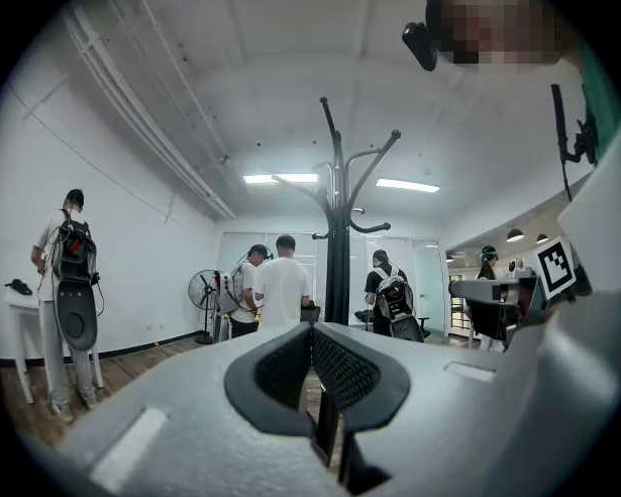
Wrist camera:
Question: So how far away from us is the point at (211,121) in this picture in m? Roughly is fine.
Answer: approximately 1.9 m

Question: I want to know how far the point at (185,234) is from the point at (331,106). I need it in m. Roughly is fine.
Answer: approximately 3.4 m

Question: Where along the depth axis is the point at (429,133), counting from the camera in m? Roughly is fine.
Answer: approximately 2.0 m

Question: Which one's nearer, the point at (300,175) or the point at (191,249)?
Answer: the point at (300,175)

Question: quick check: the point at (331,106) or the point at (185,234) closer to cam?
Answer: the point at (331,106)

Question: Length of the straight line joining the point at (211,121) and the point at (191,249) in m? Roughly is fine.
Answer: approximately 2.4 m

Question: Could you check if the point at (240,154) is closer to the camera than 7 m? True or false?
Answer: true

